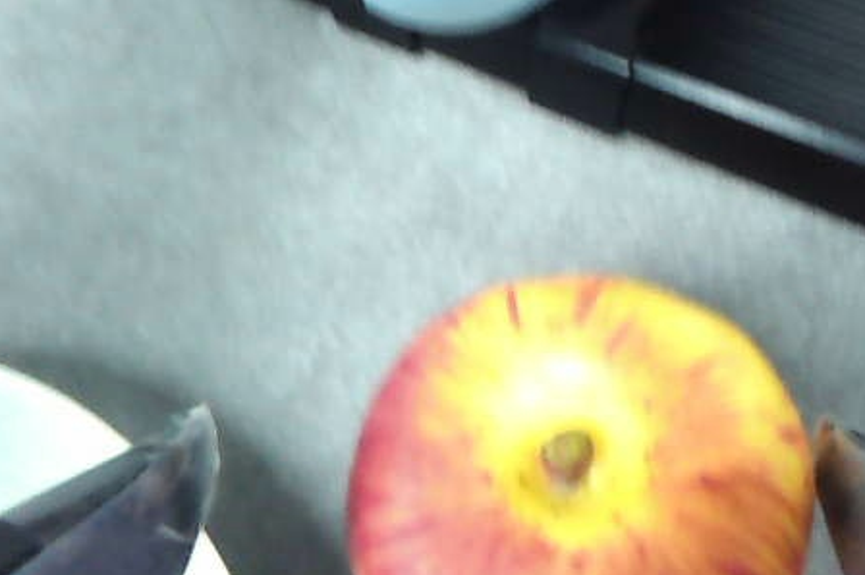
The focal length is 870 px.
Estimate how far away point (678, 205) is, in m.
0.199
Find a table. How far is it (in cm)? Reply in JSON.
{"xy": [178, 199], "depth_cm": 20.5}
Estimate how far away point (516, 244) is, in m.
0.196
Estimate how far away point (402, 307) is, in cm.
19.1
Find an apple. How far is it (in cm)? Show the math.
Location: (582, 496)
Edge pixels: (350, 490), (811, 519)
Size in the image = sqrt((811 - 350)^2 + (519 - 490)^2) = 462 px
Real size: about 6.2 cm
Depth = focal length * real size / size in the image = 870 * 6.2 / 462 = 11.7 cm
